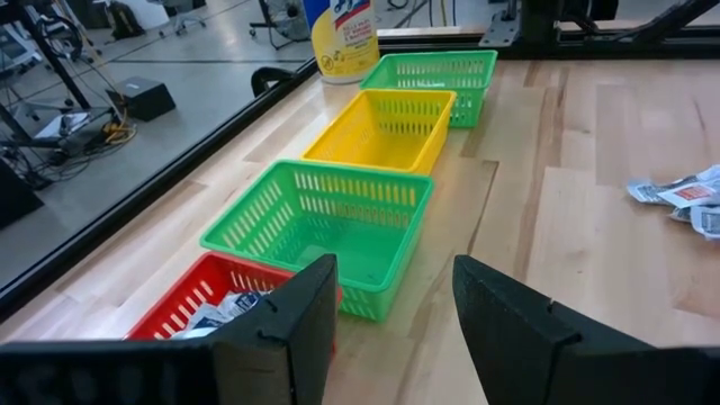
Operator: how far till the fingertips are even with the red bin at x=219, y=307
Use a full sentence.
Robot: Along the tool axis, the red bin at x=219, y=307 sits beyond the tool tip by 9.4 cm.
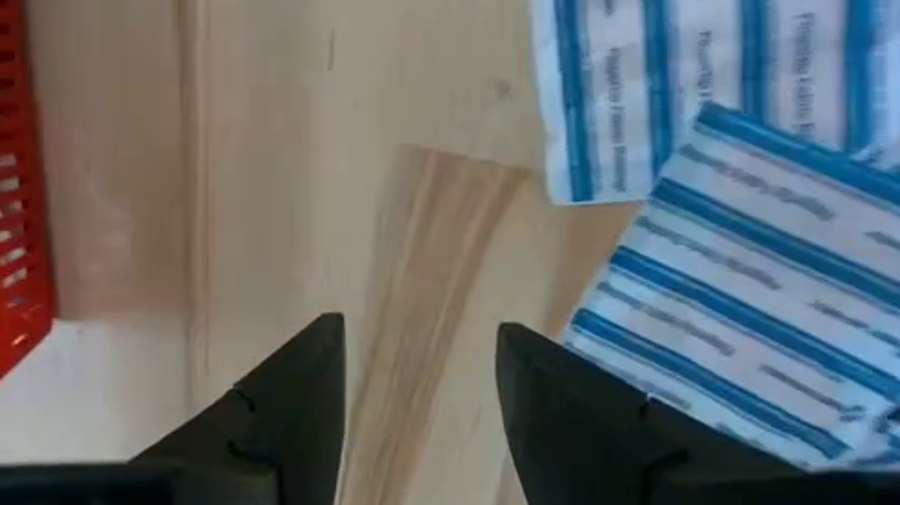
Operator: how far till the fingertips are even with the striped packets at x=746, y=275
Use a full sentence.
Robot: Along the tool axis, the striped packets at x=746, y=275 sits beyond the tool tip by 1.2 cm.
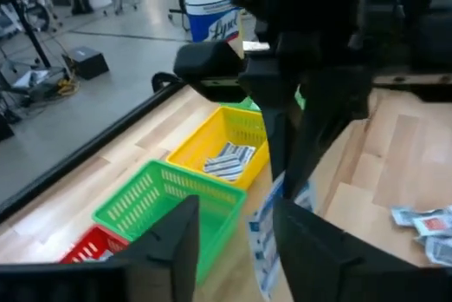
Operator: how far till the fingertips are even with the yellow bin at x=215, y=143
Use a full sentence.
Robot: Along the tool axis, the yellow bin at x=215, y=143 sits beyond the tool tip by 34.7 cm.
